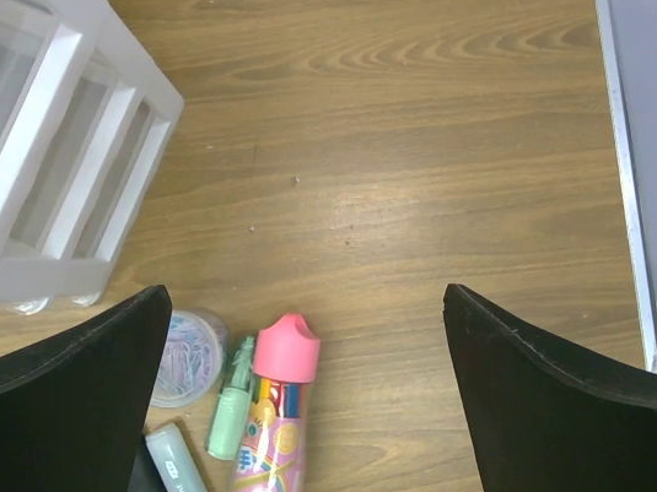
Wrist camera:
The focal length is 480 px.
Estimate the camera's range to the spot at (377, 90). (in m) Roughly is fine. 0.36 meters.
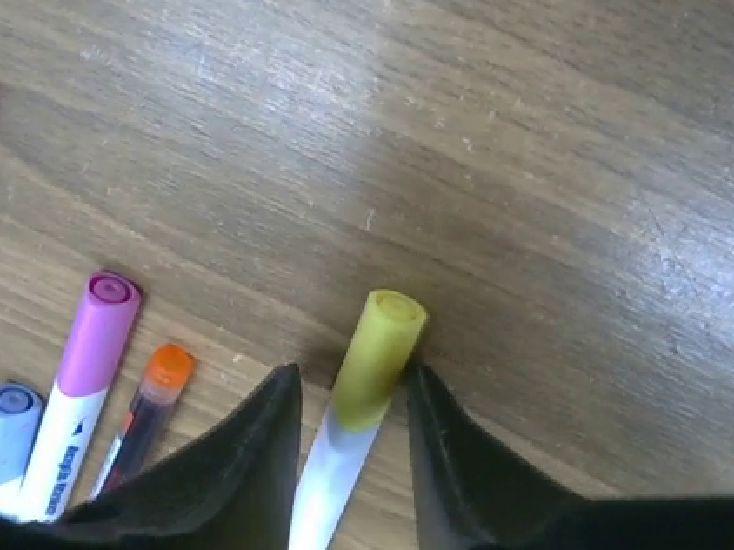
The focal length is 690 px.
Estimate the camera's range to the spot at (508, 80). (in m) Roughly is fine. 0.12 meters.
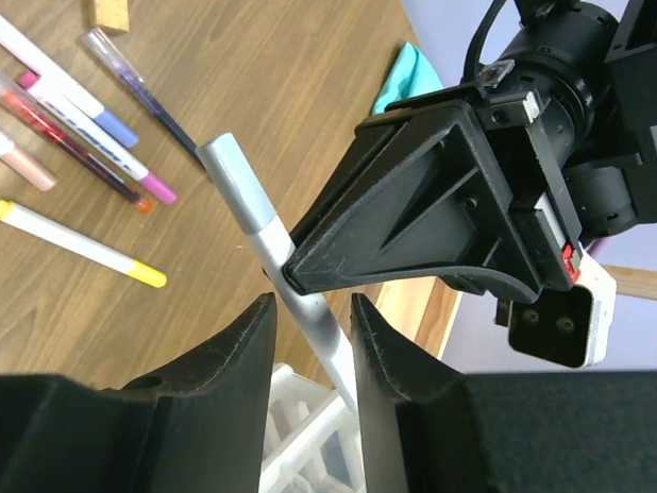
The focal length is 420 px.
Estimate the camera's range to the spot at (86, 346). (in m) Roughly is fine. 0.30 meters.
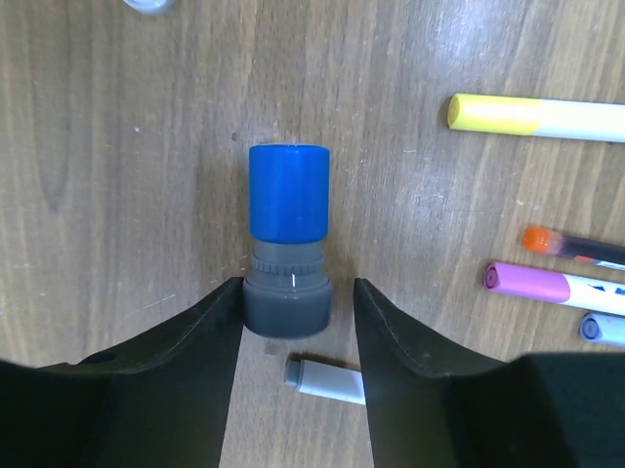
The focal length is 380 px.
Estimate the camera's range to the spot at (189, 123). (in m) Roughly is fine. 0.14 meters.
